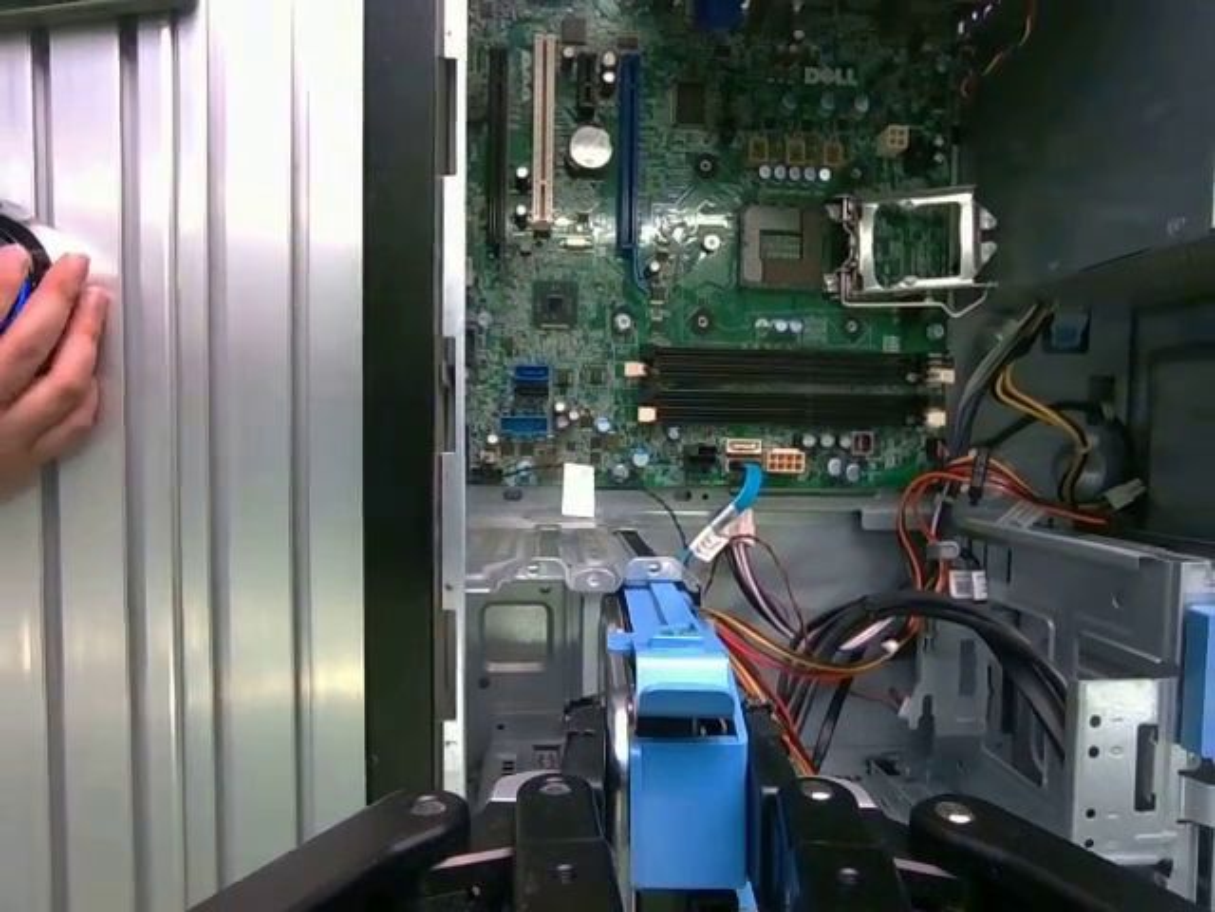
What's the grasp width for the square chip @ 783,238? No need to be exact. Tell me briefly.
A gripper closing on the square chip @ 783,238 needs an opening of about 0.04 meters.

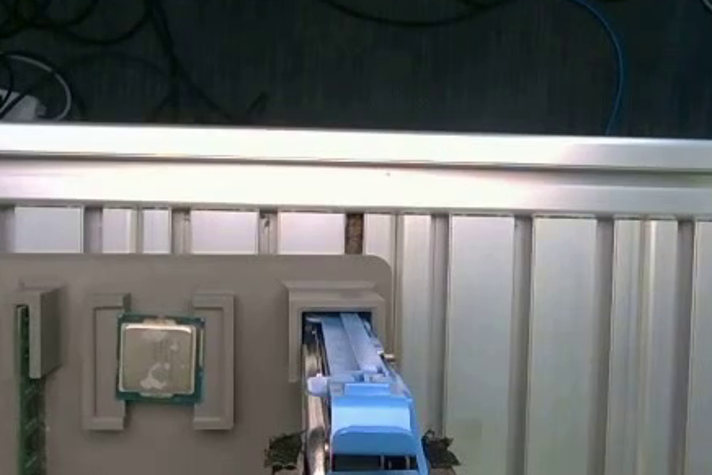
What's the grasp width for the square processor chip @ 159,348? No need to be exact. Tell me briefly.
A gripper closing on the square processor chip @ 159,348 needs an opening of about 0.03 meters.

